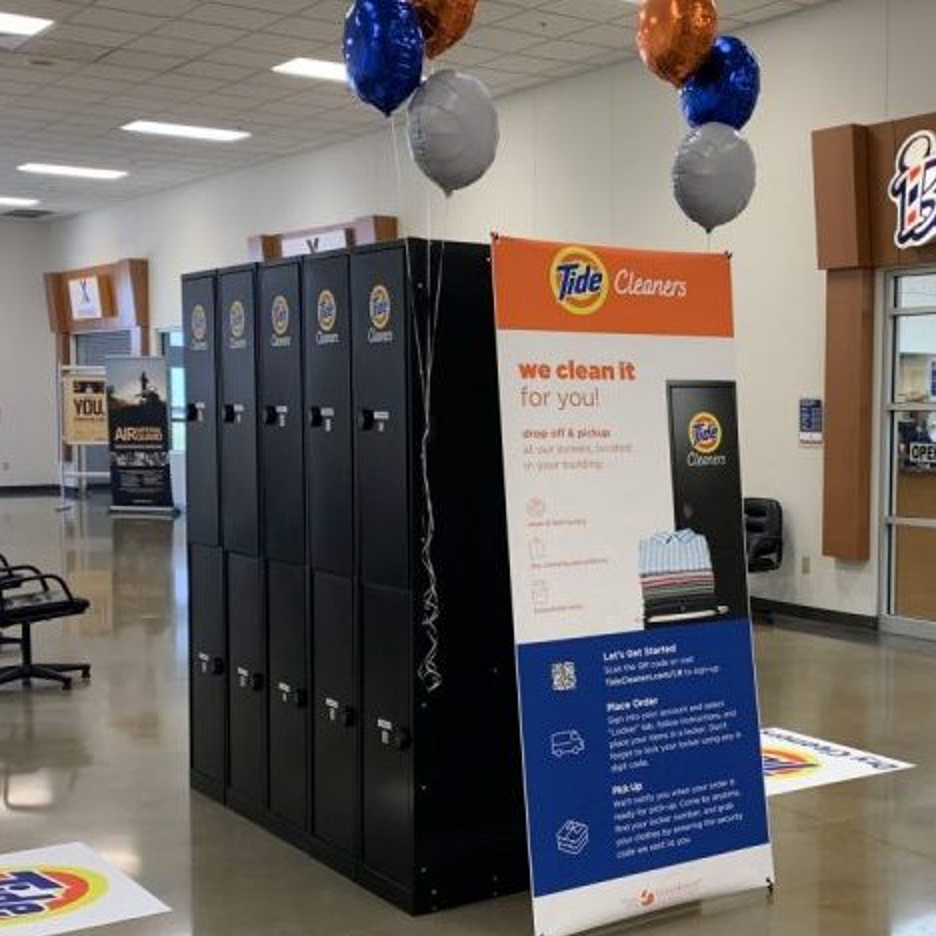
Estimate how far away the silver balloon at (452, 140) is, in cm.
443.0
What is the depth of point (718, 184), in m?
4.863
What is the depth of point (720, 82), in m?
5.035
